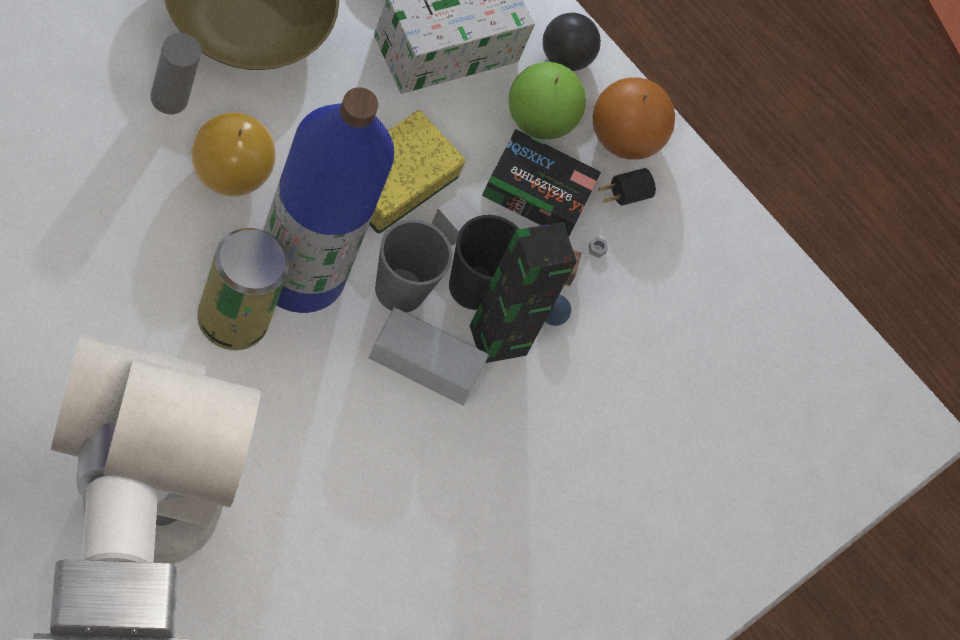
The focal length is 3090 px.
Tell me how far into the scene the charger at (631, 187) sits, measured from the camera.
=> 2.95 meters
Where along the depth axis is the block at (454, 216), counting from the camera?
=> 2.89 meters
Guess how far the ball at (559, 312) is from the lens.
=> 2.87 meters
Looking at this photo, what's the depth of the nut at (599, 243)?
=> 2.94 meters
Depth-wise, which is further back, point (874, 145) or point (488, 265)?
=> point (874, 145)
